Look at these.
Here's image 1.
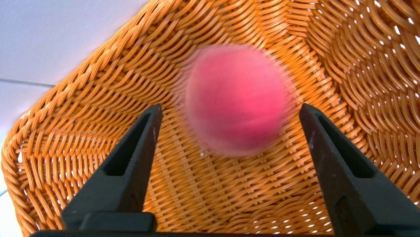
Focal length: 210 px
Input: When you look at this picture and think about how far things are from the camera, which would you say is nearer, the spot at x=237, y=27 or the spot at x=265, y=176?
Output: The spot at x=237, y=27
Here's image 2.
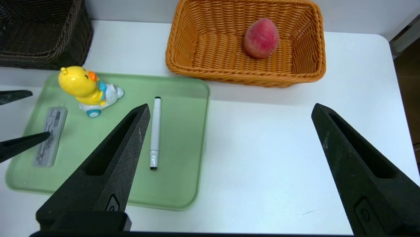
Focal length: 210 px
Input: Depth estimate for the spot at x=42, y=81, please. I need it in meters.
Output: 0.498 m
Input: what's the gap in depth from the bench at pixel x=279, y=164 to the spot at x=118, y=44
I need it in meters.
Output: 0.125 m
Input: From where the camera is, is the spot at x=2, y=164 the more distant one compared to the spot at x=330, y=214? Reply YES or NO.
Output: YES
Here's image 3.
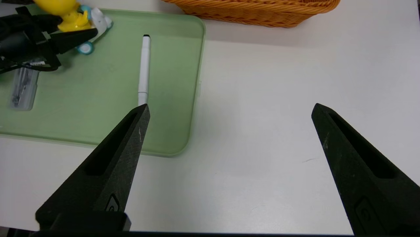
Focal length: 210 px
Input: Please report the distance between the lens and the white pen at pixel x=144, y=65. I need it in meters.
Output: 0.383 m
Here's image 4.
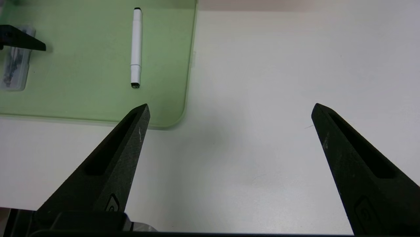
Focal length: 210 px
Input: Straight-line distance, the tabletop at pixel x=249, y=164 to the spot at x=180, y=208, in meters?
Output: 0.120 m
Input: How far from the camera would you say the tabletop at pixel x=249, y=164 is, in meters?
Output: 0.322 m
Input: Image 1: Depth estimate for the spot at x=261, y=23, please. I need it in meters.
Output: 0.166 m
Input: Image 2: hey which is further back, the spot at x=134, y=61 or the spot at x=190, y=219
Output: The spot at x=134, y=61
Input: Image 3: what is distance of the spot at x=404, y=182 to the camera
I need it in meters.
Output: 0.068 m
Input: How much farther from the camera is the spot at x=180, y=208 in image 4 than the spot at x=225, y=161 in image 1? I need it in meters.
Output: 0.116 m
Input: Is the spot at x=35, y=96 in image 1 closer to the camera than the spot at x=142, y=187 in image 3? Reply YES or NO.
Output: YES
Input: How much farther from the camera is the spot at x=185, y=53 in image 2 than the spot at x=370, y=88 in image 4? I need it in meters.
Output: 0.128 m
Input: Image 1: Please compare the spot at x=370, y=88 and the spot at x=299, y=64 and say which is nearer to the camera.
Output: The spot at x=370, y=88
